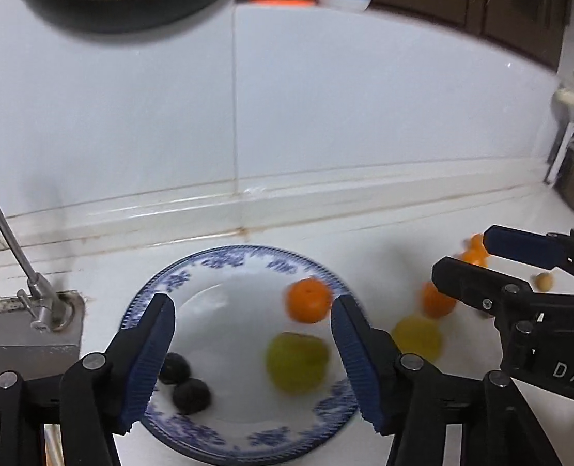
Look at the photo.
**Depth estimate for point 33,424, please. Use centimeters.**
4.9 centimetres

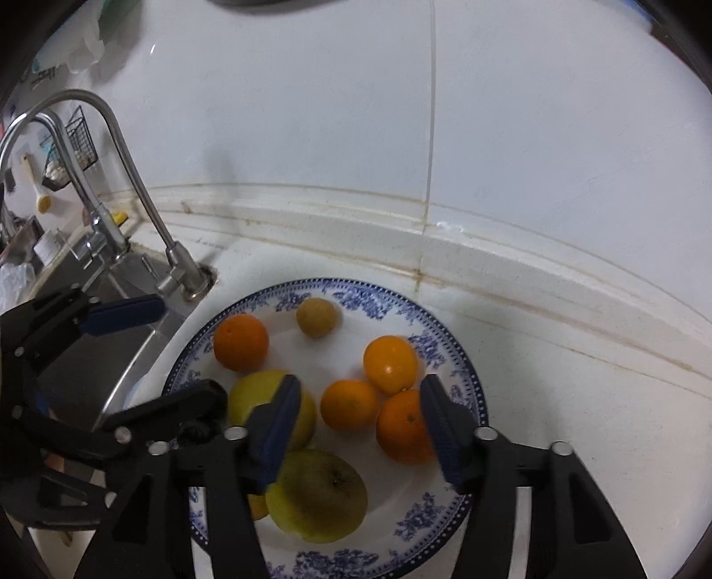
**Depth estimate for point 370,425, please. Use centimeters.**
14.3 centimetres

